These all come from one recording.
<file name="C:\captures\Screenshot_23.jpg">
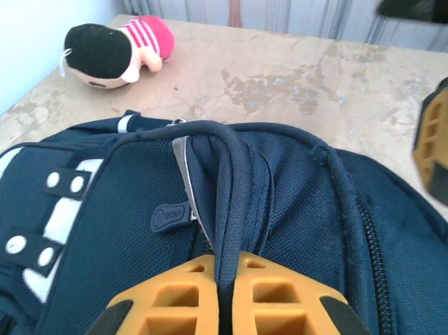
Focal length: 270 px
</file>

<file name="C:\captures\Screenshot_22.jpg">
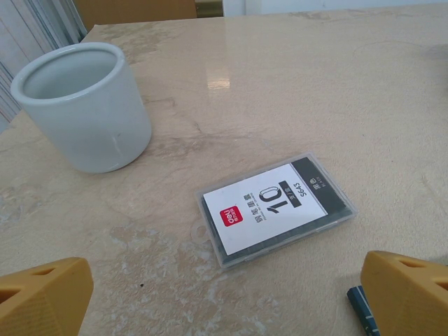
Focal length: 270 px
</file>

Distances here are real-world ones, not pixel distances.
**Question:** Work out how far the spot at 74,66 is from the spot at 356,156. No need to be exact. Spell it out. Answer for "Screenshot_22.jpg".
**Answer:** Twenty-two centimetres

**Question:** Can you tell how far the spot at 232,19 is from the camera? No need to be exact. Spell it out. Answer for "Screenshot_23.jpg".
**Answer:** Sixty-three centimetres

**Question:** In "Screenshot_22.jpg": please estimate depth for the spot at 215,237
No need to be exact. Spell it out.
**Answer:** Seventeen centimetres

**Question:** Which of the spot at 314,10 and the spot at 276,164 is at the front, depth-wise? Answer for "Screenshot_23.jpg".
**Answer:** The spot at 276,164

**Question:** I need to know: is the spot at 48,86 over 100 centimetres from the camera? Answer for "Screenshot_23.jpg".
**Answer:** No

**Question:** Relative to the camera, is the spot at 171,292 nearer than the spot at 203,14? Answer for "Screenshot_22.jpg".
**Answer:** Yes

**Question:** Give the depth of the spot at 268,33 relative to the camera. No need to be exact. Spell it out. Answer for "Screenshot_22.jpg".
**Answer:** Thirty-four centimetres

